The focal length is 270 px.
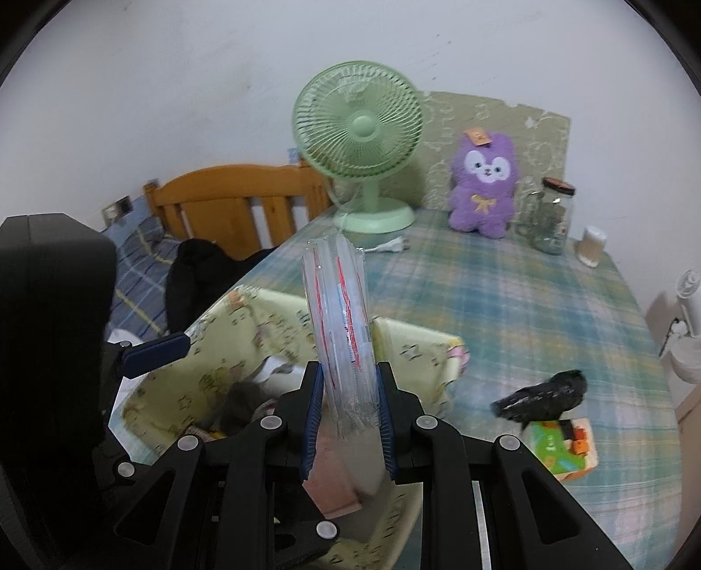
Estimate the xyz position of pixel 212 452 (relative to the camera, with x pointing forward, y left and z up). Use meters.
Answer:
(0.063, 0.041, -0.049)

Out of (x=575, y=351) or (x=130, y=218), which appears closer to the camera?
(x=575, y=351)

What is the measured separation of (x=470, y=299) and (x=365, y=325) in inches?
10.79

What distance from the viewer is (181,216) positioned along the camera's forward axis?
98.2cm

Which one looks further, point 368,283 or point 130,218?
point 130,218

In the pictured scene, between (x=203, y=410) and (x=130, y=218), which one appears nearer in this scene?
(x=203, y=410)

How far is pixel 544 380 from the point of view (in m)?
0.226

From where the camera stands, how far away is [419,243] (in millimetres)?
473

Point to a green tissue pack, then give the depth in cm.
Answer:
(558, 442), 14.9 cm

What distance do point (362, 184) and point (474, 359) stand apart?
0.401 meters

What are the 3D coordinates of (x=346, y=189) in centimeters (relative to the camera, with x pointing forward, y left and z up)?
(66.6, 0.9, 24.4)

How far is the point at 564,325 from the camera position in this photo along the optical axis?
283 mm

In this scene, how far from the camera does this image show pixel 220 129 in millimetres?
686

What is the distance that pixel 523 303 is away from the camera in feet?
1.071

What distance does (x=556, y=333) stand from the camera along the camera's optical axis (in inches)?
10.81

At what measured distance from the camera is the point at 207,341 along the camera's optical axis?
20.1cm

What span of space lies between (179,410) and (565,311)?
0.471m

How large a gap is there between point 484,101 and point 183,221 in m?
1.146
